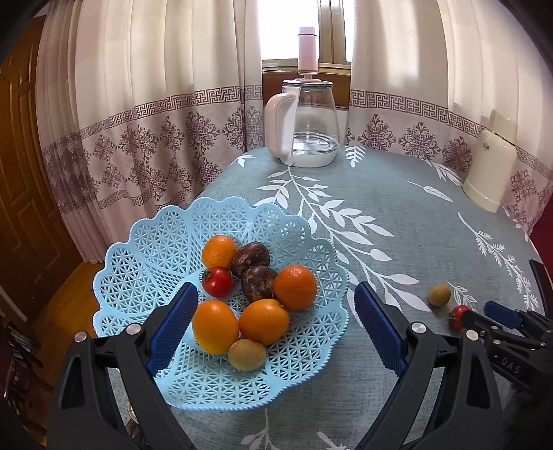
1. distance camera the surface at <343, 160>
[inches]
18.7 in
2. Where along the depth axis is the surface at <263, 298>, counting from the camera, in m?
0.174 m
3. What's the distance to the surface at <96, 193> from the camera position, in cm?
82.5 cm
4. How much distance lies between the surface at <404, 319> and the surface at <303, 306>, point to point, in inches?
3.9 in
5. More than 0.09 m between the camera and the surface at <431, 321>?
yes
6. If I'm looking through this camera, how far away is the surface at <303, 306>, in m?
0.163 m
